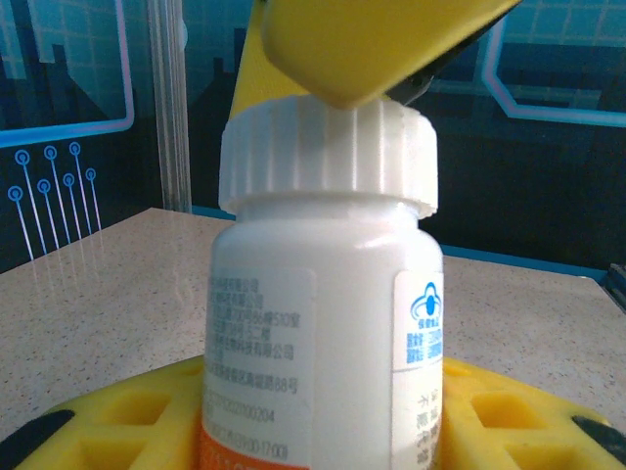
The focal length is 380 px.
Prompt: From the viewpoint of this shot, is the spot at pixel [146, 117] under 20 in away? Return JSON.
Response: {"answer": false}

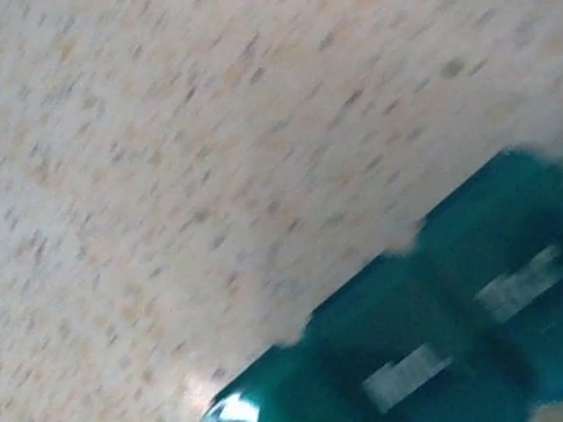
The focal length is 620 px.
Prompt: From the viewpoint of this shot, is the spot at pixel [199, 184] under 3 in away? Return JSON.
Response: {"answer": false}

